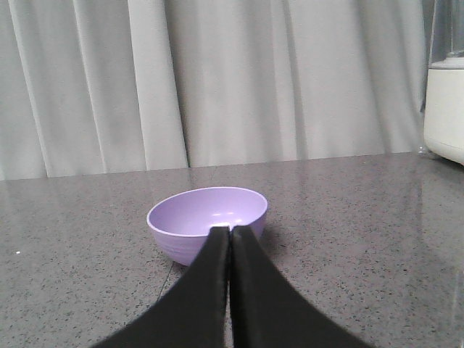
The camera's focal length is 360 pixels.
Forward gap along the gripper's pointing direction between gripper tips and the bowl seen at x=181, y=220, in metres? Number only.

0.285

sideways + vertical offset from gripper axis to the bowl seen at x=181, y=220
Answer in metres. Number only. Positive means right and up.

[-0.057, -0.154]

